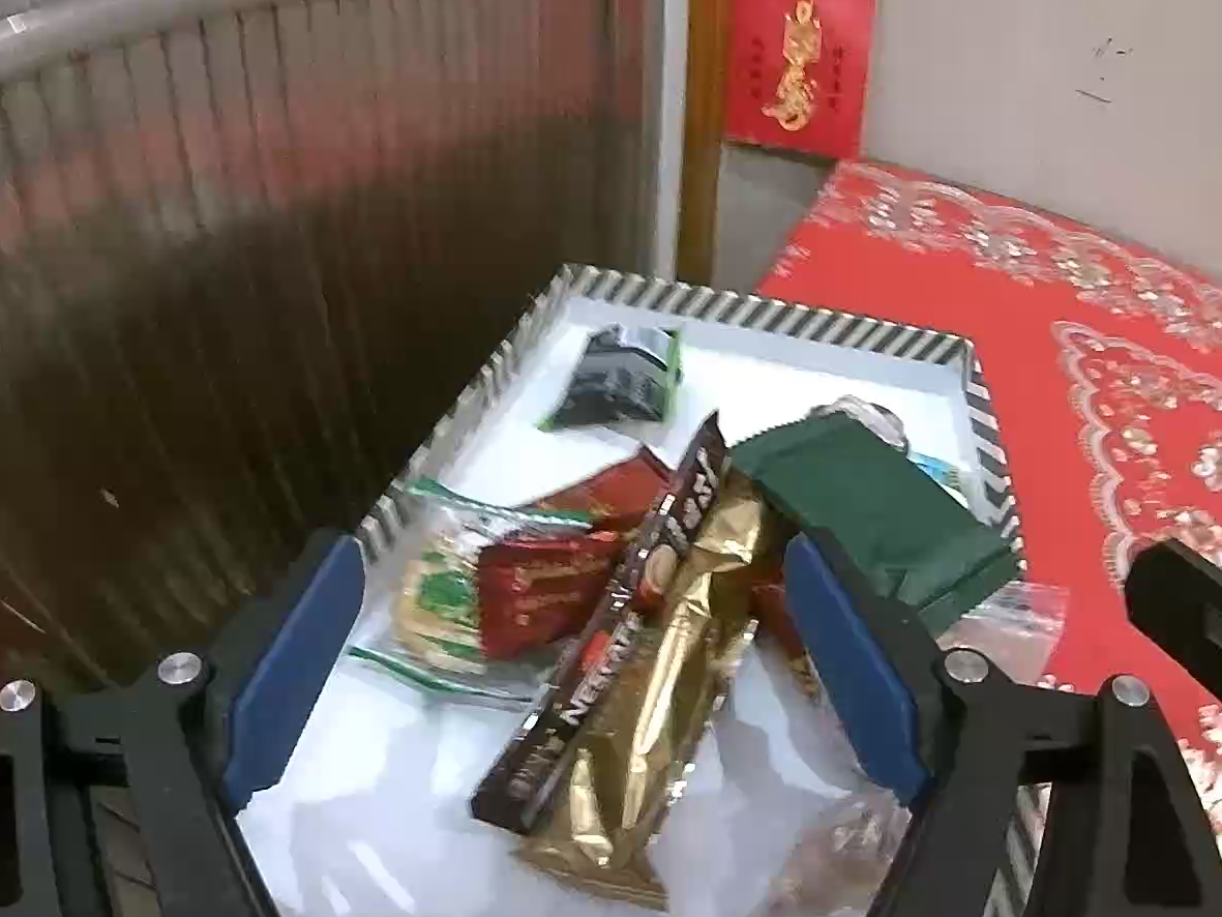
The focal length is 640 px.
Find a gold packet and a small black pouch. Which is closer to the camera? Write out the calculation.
Gold packet: pixel (669, 678), depth: about 15.9 cm
Small black pouch: pixel (620, 389), depth: about 27.6 cm
Compare the depths: 15.9 < 27.6
Closer to the camera: gold packet
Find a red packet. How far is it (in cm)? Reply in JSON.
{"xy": [536, 585], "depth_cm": 17.5}
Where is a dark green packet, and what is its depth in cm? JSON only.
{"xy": [871, 512], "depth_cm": 17.3}
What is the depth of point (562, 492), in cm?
22.6
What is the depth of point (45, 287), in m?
0.207
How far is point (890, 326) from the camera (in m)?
0.300
